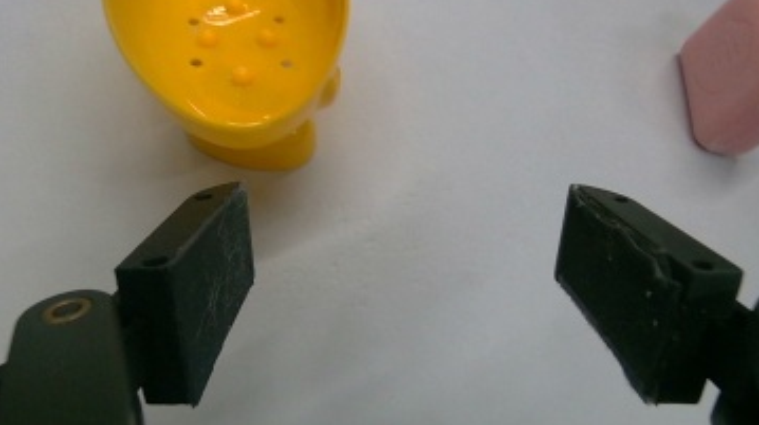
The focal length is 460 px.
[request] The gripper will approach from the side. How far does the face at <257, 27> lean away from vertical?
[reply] Around 87°.
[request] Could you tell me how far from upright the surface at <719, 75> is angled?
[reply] Around 2°.
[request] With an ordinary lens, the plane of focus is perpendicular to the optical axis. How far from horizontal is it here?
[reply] Around 31°.
